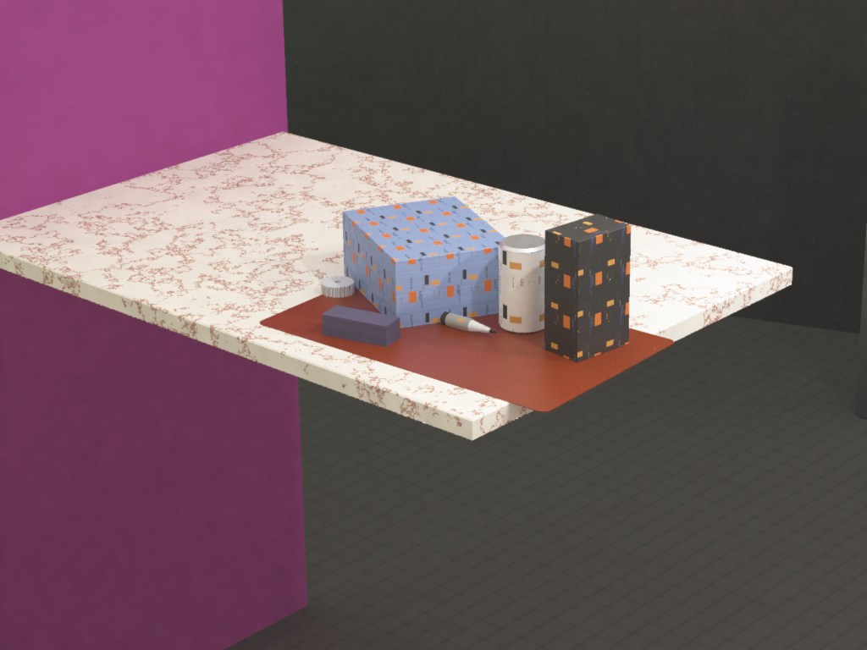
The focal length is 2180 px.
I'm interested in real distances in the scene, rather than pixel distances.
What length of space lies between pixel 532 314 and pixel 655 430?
6.637ft

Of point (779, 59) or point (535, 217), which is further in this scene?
point (779, 59)

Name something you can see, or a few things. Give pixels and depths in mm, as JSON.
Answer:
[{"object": "gear", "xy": [338, 286], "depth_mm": 3051}, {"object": "block", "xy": [361, 326], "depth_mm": 2890}]

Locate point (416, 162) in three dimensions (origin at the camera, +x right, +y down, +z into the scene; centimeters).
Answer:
(-4.3, -42.4, 570.8)

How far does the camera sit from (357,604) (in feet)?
13.654

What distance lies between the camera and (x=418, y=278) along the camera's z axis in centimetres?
292.3

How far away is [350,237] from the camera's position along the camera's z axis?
3075 mm

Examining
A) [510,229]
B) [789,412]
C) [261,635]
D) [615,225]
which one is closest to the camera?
[615,225]

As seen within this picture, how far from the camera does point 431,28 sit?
218.66 inches

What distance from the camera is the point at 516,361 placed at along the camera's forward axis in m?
2.830

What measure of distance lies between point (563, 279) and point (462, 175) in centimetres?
288.6

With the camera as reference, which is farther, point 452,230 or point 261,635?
point 261,635

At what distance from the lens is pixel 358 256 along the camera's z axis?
10.020 ft

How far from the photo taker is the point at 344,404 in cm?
503.0

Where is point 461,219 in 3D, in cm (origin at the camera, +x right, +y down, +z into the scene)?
(4.0, -14.8, 305.5)

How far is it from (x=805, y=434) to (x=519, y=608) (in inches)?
39.75

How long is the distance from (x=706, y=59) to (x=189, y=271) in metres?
2.426

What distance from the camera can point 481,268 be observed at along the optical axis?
295.2cm
